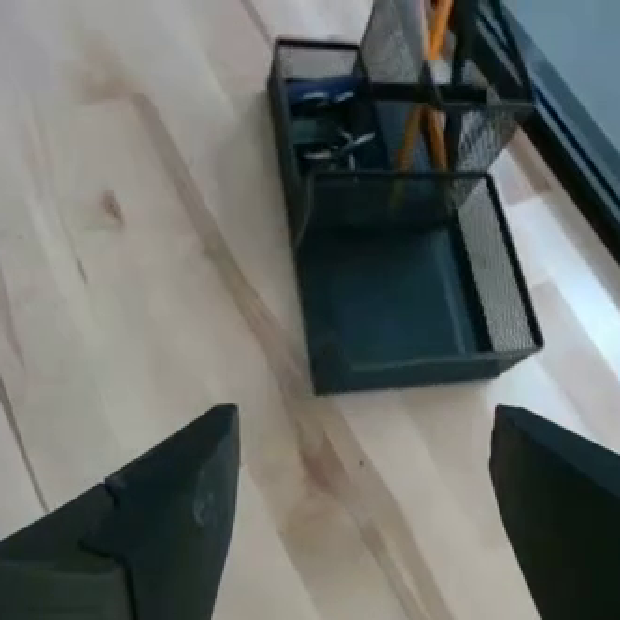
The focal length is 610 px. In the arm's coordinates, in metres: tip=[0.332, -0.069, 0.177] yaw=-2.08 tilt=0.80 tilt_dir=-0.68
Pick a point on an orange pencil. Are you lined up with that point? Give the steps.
Orange pencil: at (437, 32)
Where the gripper would land if lowered straight down: (271, 544)
Offset right in the image ≈ 0.066 m
Offset up in the image ≈ 0.244 m
Image right, in the arm's axes = (cos(yaw), sin(yaw)) = (cos(-2.08), sin(-2.08)) = (-0.487, -0.873)
Image up, in the arm's axes = (-sin(yaw), cos(yaw)) = (0.873, -0.487)
Move = offset right × image right + offset up × image up = 0.066 × (-0.487, -0.873) + 0.244 × (0.873, -0.487) = (0.181, -0.176) m
Goal = tip + move = (0.332, -0.069) + (0.181, -0.176) = (0.513, -0.245) m
Length of the move = √(0.181² + (-0.176)²) = 0.252 m
Lined up (within 0.02 m)? 0.252 ≥ 0.02, so no
